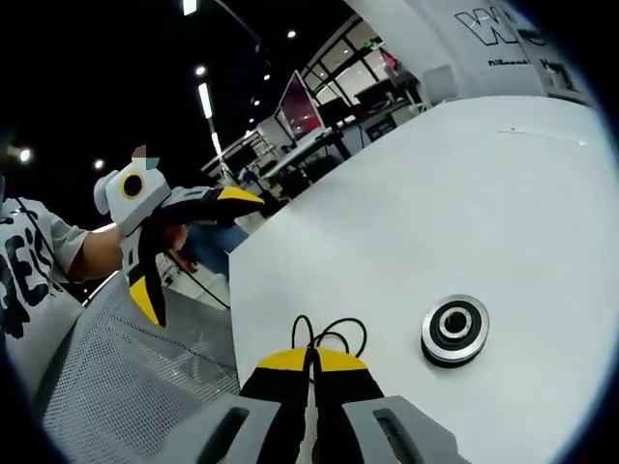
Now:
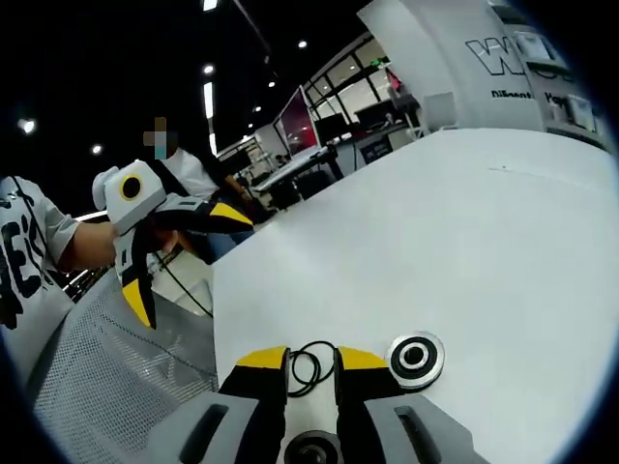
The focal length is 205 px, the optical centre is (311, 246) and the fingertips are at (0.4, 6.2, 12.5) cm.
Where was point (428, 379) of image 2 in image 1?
[473, 349]
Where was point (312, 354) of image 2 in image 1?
[338, 333]
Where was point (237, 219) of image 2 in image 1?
[247, 199]
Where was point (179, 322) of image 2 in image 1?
[194, 317]
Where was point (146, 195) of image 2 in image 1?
[149, 192]
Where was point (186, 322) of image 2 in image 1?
[200, 316]
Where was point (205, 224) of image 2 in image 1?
[214, 212]
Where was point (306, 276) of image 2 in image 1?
[324, 255]
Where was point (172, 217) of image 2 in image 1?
[179, 209]
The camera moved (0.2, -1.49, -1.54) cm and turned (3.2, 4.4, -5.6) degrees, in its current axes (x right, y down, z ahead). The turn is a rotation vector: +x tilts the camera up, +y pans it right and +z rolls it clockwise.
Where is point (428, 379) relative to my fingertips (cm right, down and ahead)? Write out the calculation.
In image 1: (473, 349)
Lens distortion: too large to triangulate
Depth: about 8.9 cm
Right of the camera: about 7.0 cm
Down from the camera: about 8.0 cm
Offset = (right, down, depth) - fingertips = (7.0, 8.0, 8.9) - (0.4, 6.2, 12.5) = (6.6, 1.8, -3.6) cm
If I closed now, would that point be between the fingertips? no
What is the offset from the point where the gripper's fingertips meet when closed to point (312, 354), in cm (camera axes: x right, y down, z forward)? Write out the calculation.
In image 1: (338, 333)
Lens distortion: small
Without the rotation = (338, 333) rotated by (-3.2, -4.4, 5.6) degrees = (313, 348)
Disparity in y = 348 - 354 = -6 px, too small to triangulate
Depth: about 16.7 cm
Right of the camera: about 0.1 cm
Down from the camera: about 9.8 cm
Offset = (right, down, depth) - fingertips = (0.1, 9.8, 16.7) - (0.4, 6.2, 12.5) = (-0.3, 3.6, 4.2) cm
If I closed now, would that point be between the fingertips? no
